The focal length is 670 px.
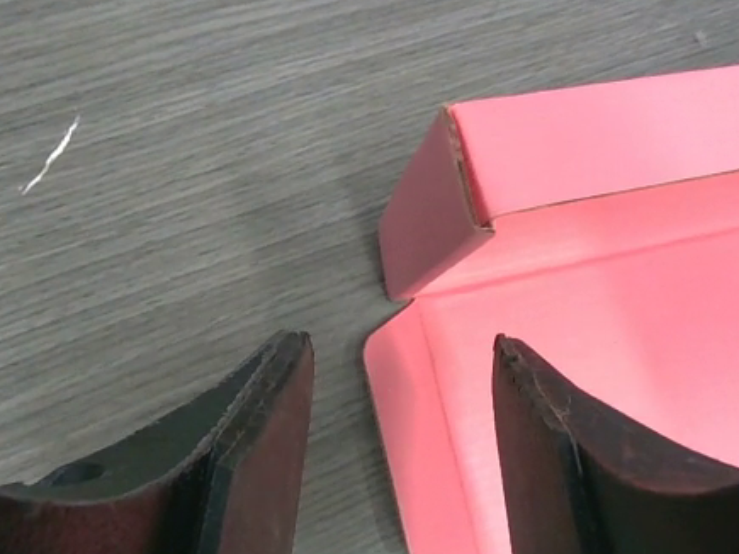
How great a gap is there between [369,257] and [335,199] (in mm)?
20

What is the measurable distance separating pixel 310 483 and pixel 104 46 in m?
0.137

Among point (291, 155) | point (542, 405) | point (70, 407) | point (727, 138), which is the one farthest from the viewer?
point (291, 155)

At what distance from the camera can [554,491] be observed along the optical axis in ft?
0.284

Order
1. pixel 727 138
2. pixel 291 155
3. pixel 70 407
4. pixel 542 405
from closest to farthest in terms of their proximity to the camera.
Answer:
pixel 542 405 → pixel 727 138 → pixel 70 407 → pixel 291 155

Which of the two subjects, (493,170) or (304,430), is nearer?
(493,170)

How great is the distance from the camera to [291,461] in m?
0.126

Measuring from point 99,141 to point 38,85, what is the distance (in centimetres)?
2.3

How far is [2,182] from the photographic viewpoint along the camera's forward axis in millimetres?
186

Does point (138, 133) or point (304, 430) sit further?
point (138, 133)

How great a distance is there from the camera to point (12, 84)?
7.52 inches

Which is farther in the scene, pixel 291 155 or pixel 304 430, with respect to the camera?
pixel 291 155

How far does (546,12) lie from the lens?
0.221 metres

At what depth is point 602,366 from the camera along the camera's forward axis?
0.657 feet

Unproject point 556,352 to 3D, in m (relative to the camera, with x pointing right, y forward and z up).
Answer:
(0.057, 0.199, -0.023)

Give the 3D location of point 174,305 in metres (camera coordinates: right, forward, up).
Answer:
(-0.053, 0.186, -0.008)

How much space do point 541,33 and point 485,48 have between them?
2.1 centimetres

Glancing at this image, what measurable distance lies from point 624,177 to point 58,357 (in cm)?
14.7

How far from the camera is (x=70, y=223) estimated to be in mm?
186

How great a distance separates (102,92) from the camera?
0.194 m

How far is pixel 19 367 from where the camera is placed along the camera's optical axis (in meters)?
0.178

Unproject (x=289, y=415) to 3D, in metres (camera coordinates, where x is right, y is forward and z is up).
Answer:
(-0.014, 0.123, -0.025)

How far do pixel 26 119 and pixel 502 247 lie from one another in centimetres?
14.0
